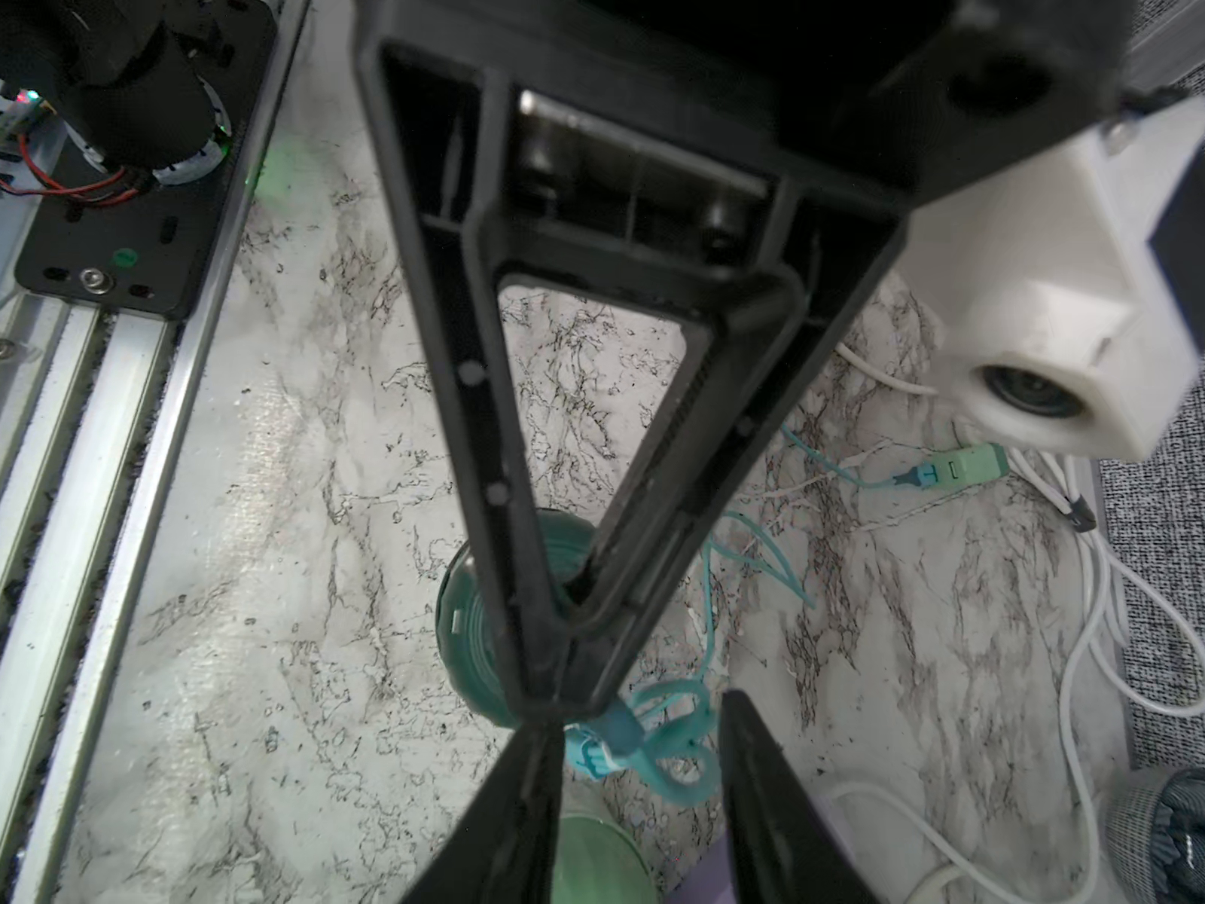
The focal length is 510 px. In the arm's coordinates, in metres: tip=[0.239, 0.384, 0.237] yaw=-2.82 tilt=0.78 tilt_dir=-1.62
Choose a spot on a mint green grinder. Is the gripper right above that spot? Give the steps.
Mint green grinder: pixel (604, 861)
Where the gripper would land: (515, 624)
Offset right in the image ≈ 0.032 m
Offset up in the image ≈ -0.080 m
Image right, in the arm's axes = (cos(yaw), sin(yaw)) = (cos(-2.82), sin(-2.82)) = (-0.949, -0.316)
Image up, in the arm's axes = (-sin(yaw), cos(yaw)) = (0.316, -0.949)
Move = offset right * image right + offset up * image up = 0.032 * (-0.949, -0.316) + (-0.080) * (0.316, -0.949) = (-0.056, 0.066) m
Target = tip + move = (0.239, 0.384) + (-0.056, 0.066) = (0.183, 0.450) m
Length of the move = sqrt((-0.056)^2 + 0.066^2) = 0.087 m
Lined up (within 0.02 m)? 0.087 >= 0.02, so no
